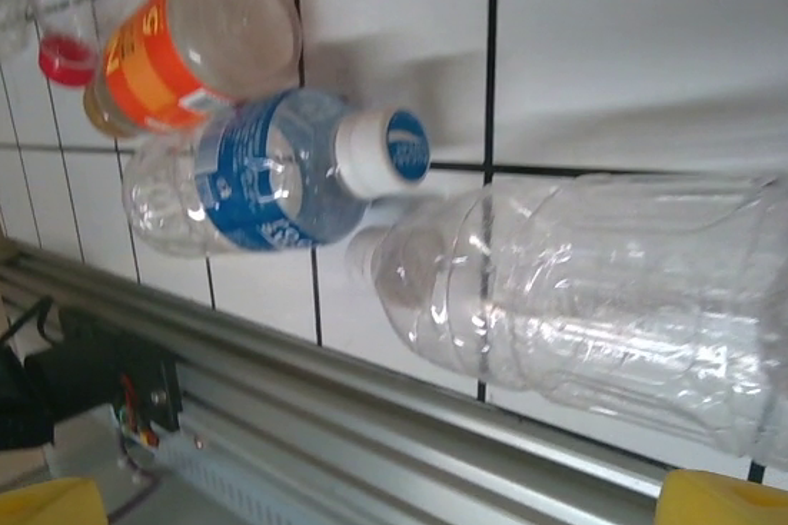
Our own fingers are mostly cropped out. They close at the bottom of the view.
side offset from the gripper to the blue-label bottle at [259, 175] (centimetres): left by 4.1
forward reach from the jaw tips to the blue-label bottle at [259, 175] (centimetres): 13.5
